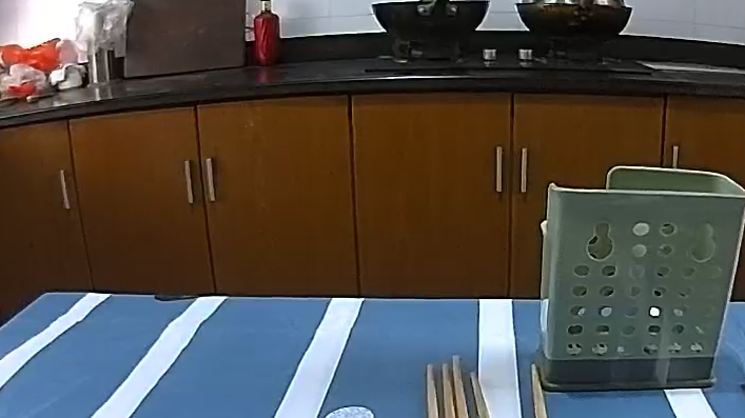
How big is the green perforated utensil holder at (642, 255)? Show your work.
Actual size ≈ 15.5 cm
Opposite edges: (641, 387), (648, 167)
Apparent size = √((648 − 641)² + (387 − 167)²) = 220 px
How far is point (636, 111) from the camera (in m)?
1.49
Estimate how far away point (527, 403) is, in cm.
42.6
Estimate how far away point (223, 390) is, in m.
0.44
